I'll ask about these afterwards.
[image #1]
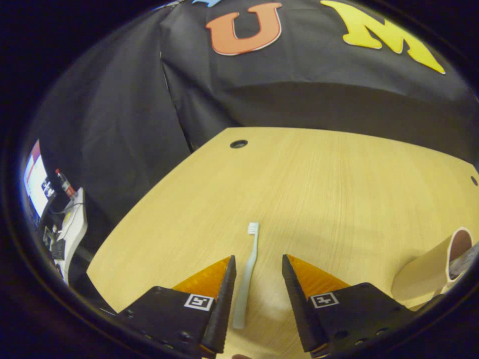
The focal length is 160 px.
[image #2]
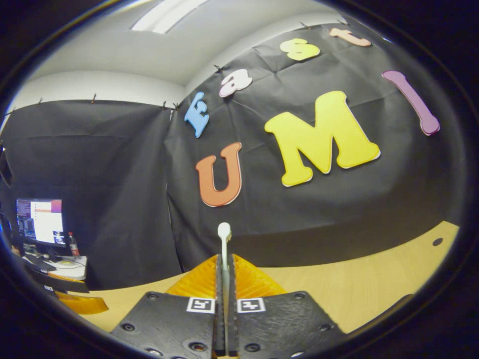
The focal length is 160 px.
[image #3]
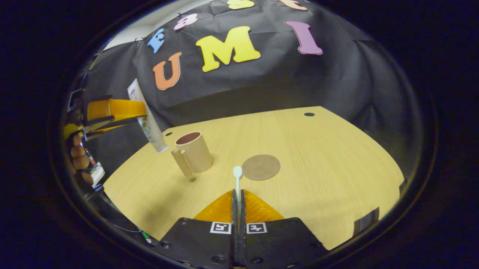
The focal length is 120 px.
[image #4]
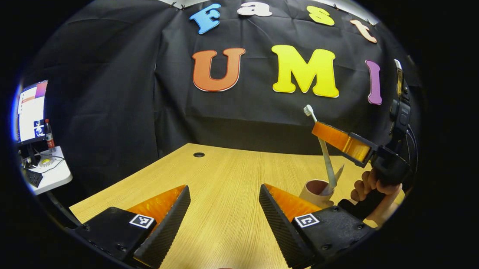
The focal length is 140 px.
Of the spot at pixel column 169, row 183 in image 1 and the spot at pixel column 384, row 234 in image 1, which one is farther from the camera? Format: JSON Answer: {"estimate": "spot at pixel column 169, row 183 in image 1"}
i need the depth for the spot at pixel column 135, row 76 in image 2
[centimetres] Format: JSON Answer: {"estimate_cm": 140.8}
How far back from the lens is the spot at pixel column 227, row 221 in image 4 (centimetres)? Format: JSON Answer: {"estimate_cm": 24.4}
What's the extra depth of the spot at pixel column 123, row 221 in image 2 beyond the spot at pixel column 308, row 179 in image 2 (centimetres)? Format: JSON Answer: {"estimate_cm": 23.7}
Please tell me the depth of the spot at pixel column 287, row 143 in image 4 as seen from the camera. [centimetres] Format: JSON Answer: {"estimate_cm": 67.1}
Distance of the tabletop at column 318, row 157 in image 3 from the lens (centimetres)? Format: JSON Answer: {"estimate_cm": 24.6}
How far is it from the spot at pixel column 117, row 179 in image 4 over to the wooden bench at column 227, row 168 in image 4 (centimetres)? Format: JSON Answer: {"estimate_cm": 62.9}
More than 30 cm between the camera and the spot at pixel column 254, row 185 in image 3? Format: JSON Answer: {"estimate": false}
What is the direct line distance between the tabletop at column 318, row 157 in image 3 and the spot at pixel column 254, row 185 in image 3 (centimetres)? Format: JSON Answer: {"estimate_cm": 17.3}
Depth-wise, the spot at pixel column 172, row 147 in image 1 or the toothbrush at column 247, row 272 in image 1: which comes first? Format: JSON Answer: {"estimate": "toothbrush at column 247, row 272 in image 1"}
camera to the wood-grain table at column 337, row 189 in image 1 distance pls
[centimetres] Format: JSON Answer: {"estimate_cm": 23.8}
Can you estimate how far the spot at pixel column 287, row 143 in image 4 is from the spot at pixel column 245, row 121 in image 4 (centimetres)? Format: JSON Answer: {"estimate_cm": 25.0}
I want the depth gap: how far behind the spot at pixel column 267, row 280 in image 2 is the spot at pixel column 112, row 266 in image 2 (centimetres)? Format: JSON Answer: {"estimate_cm": 50.1}
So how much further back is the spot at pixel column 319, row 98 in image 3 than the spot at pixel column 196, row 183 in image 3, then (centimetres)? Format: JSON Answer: {"estimate_cm": 28.5}
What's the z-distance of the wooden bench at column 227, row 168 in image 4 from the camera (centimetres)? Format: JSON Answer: {"estimate_cm": 50.9}
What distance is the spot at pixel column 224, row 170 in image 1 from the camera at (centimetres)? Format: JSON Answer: {"estimate_cm": 37.2}
